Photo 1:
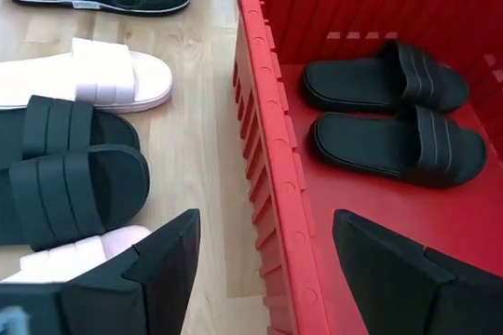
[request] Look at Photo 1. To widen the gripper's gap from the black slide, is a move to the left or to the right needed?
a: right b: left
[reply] a
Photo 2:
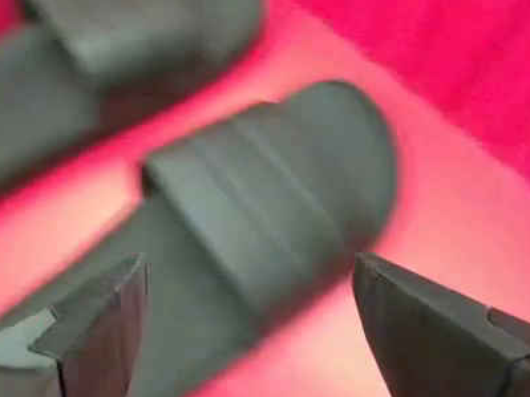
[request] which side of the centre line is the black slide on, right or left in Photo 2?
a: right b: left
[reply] b
